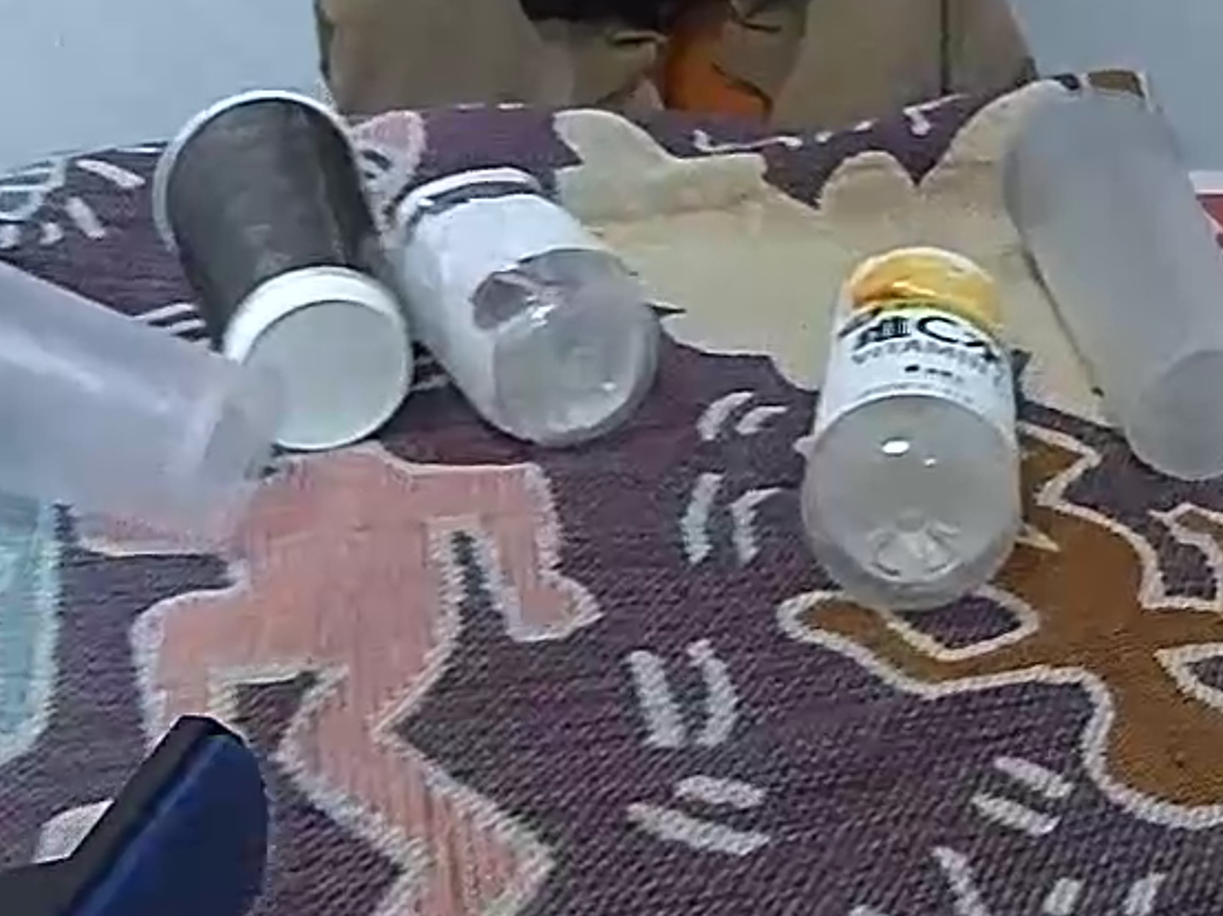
in this photo, which way does the yellow-capped bottle have to slide to end up at the dark cup: right or left? left
Does the width of the yellow-capped bottle fall short of 10 cm? Reply YES or NO. YES
On screen, is the dark cup positioned down or up compared with the yellow-capped bottle? up
